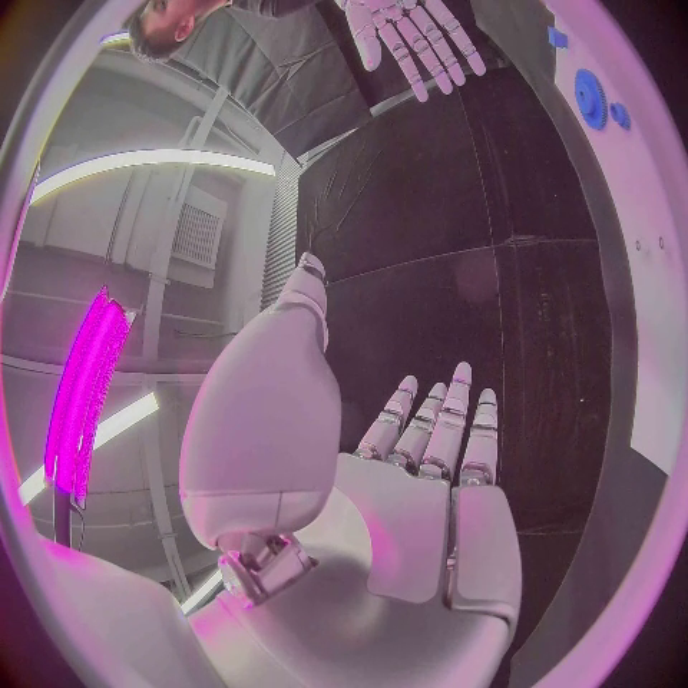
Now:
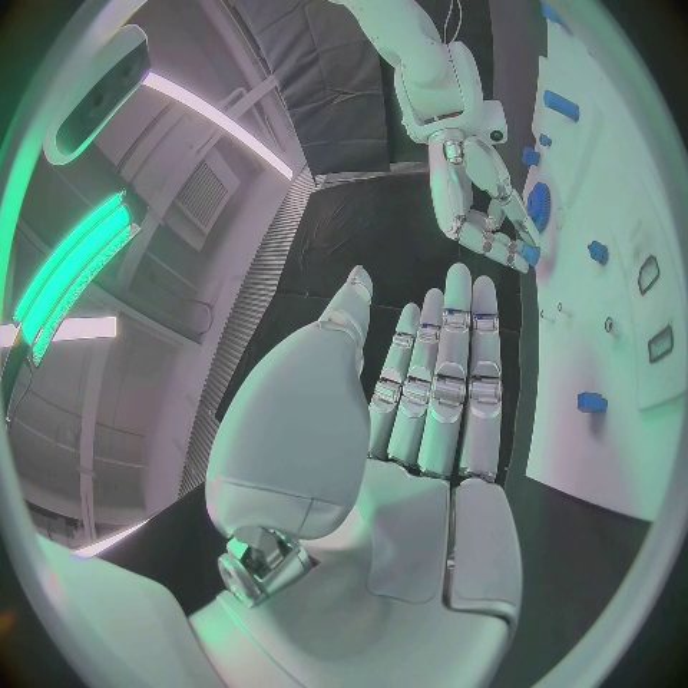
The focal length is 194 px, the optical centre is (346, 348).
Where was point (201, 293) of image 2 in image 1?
[226, 325]
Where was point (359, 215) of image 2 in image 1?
[356, 174]
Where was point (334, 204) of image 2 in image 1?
[326, 175]
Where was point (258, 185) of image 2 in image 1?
[246, 197]
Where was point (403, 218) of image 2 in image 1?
[405, 155]
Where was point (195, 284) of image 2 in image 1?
[218, 320]
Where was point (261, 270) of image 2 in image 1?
[275, 277]
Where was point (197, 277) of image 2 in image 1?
[217, 312]
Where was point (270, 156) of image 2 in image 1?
[246, 164]
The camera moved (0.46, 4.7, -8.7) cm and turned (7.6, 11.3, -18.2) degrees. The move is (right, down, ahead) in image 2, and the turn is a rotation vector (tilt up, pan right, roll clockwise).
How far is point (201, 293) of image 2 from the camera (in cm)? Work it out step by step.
Match in image 1: (226, 325)
Lens distortion: too large to triangulate
Estimated depth ≈ 165.0 cm
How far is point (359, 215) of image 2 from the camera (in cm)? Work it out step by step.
Match in image 1: (356, 174)
Lens distortion: too large to triangulate
Estimated depth ≈ 103.2 cm
